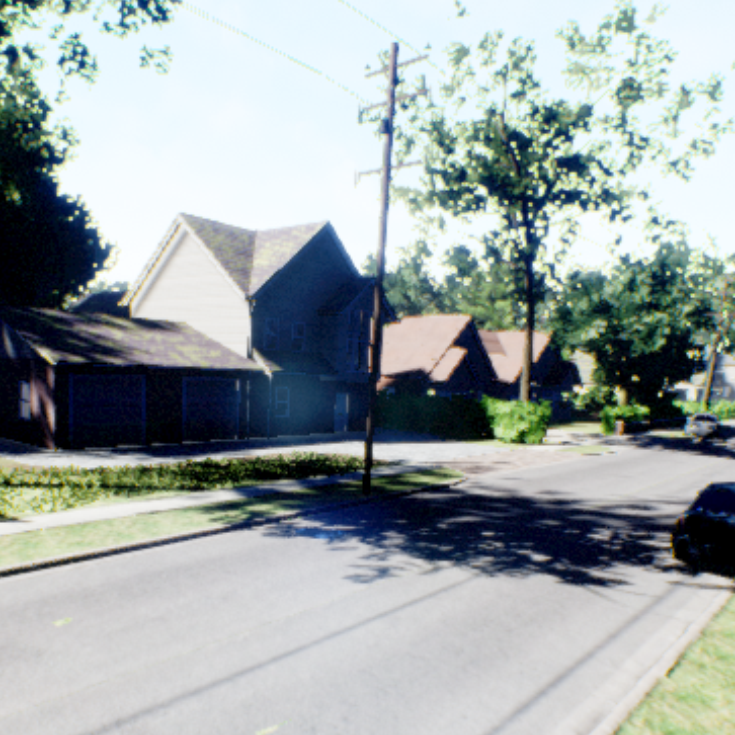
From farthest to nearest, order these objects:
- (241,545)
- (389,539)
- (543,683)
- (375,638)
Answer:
(389,539), (241,545), (375,638), (543,683)

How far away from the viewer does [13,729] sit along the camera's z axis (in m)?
5.53

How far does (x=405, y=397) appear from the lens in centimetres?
4168

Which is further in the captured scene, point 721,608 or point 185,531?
point 185,531

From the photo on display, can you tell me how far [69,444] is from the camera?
969 inches

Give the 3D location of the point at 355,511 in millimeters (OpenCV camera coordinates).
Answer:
(-361, 3840, 16751)

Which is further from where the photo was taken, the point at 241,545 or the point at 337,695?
the point at 241,545

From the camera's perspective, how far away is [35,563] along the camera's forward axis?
1028cm

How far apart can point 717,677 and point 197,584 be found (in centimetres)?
750

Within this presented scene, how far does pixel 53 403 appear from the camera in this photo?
2422 cm

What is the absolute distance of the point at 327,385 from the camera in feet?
122

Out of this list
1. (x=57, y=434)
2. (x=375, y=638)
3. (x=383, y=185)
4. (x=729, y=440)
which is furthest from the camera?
(x=729, y=440)

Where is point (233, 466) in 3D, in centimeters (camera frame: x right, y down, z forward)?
(-473, 352, 2208)

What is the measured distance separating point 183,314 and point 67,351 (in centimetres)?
1127

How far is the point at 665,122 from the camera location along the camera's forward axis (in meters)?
35.1

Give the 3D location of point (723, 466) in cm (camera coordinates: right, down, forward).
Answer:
(1649, 490, 3177)

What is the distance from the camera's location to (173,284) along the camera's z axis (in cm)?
3592

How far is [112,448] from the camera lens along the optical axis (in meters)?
25.7

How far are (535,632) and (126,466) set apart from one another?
16106mm

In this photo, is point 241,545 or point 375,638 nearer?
point 375,638

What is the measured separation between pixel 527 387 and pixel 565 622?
28.8 meters

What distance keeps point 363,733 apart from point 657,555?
10.3 m

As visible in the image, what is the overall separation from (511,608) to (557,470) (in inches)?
686
